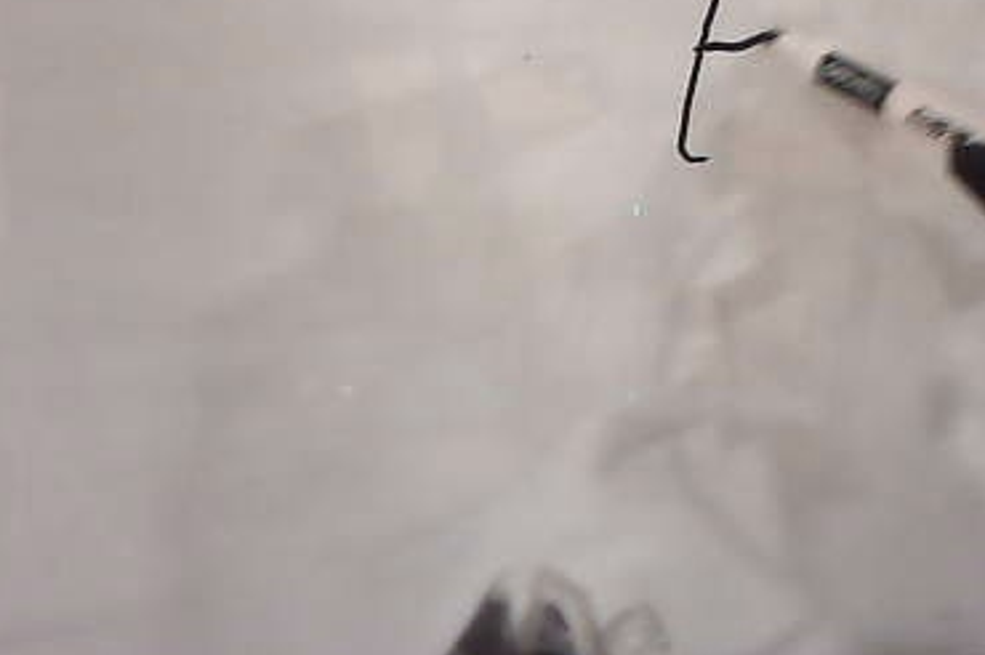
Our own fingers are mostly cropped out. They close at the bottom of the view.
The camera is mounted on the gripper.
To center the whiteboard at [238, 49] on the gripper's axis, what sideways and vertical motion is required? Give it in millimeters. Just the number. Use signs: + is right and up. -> (-102, -58)
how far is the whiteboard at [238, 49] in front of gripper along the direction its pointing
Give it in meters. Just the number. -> 0.243
